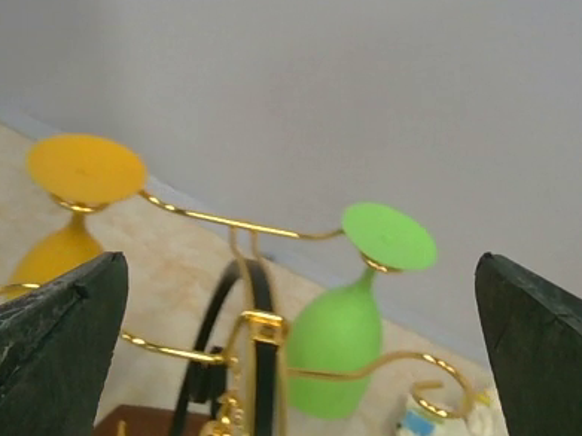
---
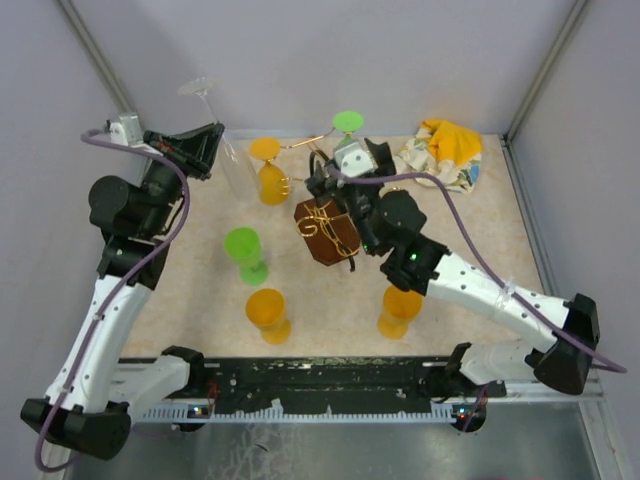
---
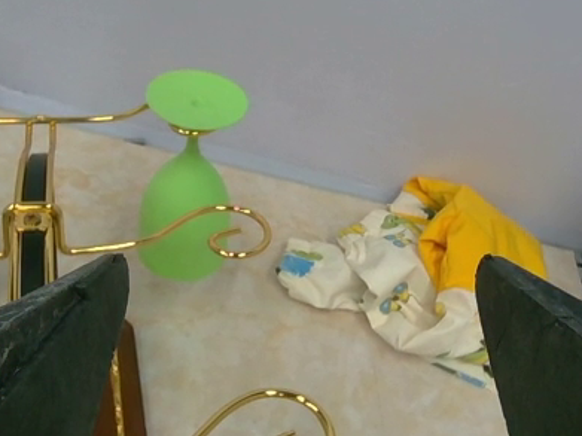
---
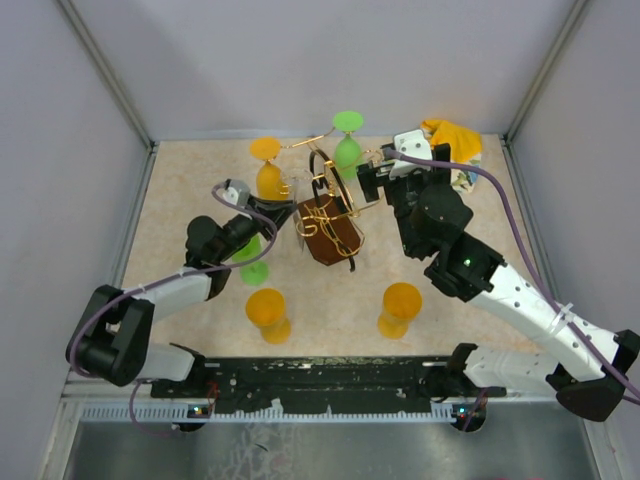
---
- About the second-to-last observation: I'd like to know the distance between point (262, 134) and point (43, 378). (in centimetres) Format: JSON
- {"value_cm": 65.4}
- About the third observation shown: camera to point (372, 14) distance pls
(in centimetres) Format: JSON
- {"value_cm": 60.4}
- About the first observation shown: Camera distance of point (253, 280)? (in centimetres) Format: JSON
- {"value_cm": 31.5}
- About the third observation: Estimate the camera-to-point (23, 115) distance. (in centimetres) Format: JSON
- {"value_cm": 73.9}
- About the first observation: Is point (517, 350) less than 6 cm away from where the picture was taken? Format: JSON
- {"value": false}
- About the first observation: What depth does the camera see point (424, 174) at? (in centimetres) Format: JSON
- {"value_cm": 64.9}
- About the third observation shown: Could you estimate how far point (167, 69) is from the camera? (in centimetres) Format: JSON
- {"value_cm": 69.5}
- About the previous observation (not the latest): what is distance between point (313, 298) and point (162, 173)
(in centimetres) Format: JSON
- {"value_cm": 22.5}
